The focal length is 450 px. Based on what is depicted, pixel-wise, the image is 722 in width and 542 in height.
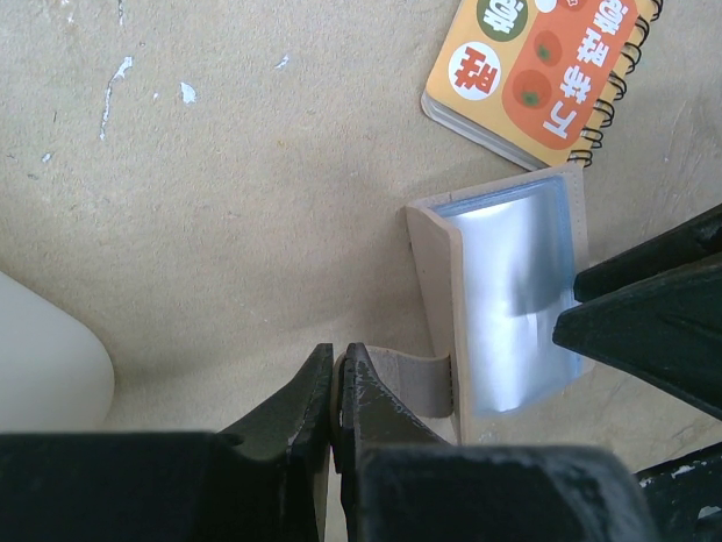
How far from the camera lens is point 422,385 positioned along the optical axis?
179mm

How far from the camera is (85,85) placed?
157 millimetres

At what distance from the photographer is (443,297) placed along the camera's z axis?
17.4 centimetres

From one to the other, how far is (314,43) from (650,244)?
15.2 centimetres

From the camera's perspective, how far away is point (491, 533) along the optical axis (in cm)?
2.9

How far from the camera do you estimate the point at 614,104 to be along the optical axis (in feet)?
0.691

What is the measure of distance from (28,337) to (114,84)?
9.7cm

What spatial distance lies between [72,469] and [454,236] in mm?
138

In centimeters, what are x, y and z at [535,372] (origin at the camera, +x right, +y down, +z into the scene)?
(7.7, 4.5, 19.7)

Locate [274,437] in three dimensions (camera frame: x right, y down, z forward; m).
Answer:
(-0.014, 0.028, 0.075)

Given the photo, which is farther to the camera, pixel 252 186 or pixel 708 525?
pixel 708 525

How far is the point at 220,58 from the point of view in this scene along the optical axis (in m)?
0.166

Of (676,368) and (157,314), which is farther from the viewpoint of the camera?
(157,314)

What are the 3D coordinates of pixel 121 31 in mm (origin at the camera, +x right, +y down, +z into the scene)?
(-83, -83, 157)

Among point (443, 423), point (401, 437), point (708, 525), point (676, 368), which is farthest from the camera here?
point (708, 525)

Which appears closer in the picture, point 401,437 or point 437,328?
point 401,437

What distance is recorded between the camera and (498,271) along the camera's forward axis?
187 mm

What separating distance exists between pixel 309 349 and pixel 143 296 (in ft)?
0.228

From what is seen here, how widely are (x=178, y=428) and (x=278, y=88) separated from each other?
5.61 inches

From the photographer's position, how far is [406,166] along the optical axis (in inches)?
7.52

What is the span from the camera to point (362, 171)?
0.187 m

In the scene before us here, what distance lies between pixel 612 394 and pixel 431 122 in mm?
177

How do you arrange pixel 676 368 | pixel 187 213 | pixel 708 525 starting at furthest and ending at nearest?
pixel 708 525, pixel 187 213, pixel 676 368
